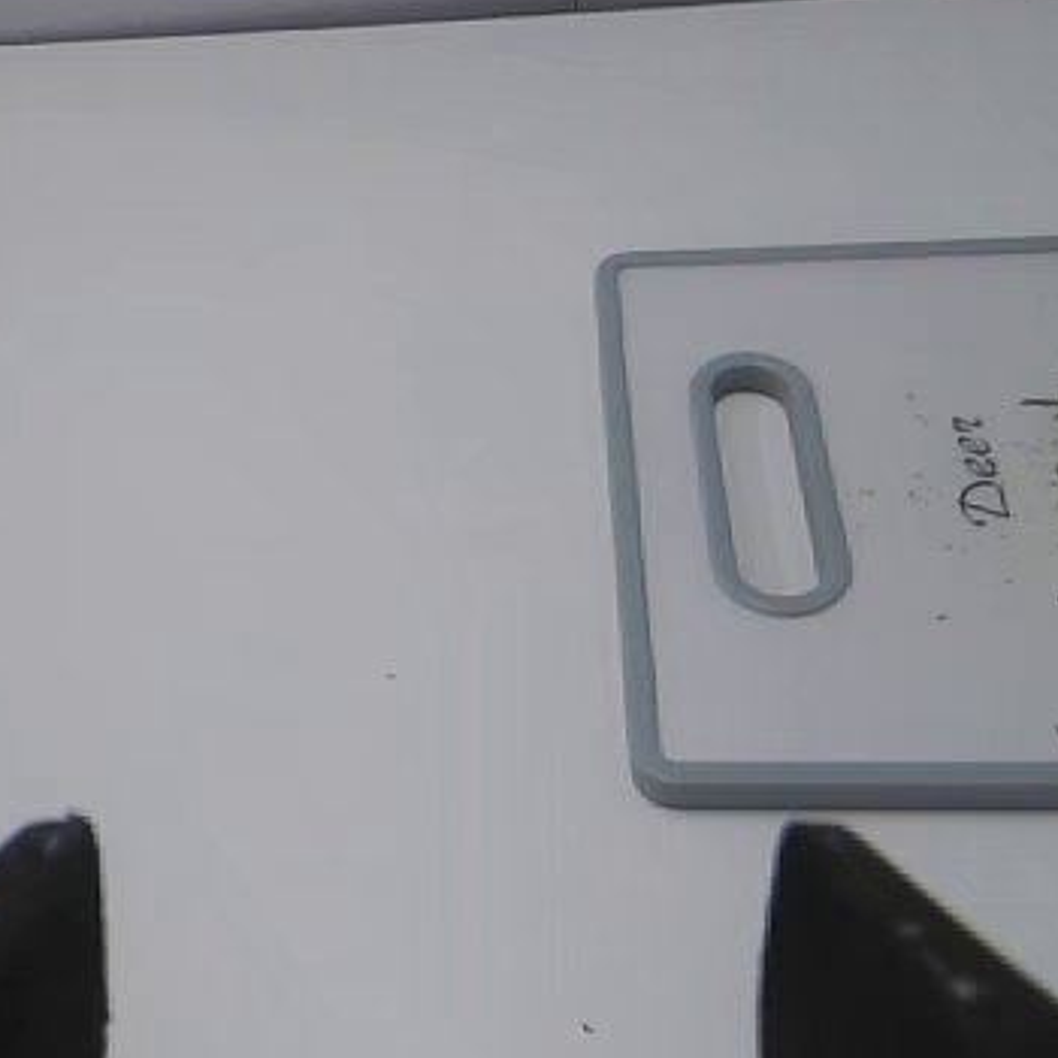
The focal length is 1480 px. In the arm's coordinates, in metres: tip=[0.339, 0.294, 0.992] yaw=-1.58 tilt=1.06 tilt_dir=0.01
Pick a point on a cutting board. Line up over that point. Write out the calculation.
Cutting board: pixel (896, 600)
Spot straight below the gripper: below the picture
Gap right in the picture: about 0.133 m
Gap up in the picture: about 0.213 m
Picture right, in the arm's axes = (cos(yaw), sin(yaw)) = (cos(-1.58), sin(-1.58)) = (-0.009, -1.000)
Picture up, in the arm's axes = (-sin(yaw), cos(yaw)) = (1.000, -0.009)
Move = gap right * picture right + gap up * picture up = 0.133 * (-0.009, -1.000) + 0.213 * (1.000, -0.009) = (0.212, -0.135) m
Target = tip + move = (0.339, 0.294) + (0.212, -0.135) = (0.551, 0.159) m
Distance to move = sqrt(0.212^2 + (-0.135)^2) = 0.251 m
Already lined up (within 0.02 m)? 0.251 >= 0.02, so no
